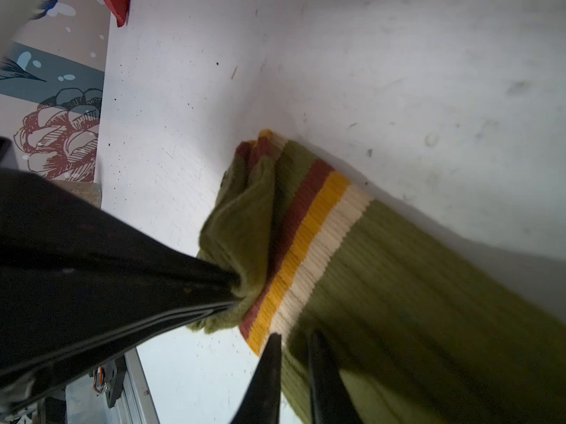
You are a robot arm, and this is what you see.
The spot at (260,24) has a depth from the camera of 0.126 meters.
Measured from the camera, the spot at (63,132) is 0.497 meters away.
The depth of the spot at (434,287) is 0.067 meters.
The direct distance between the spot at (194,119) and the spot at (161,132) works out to 0.069 meters.
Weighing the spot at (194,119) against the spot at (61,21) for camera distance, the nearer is the spot at (194,119).
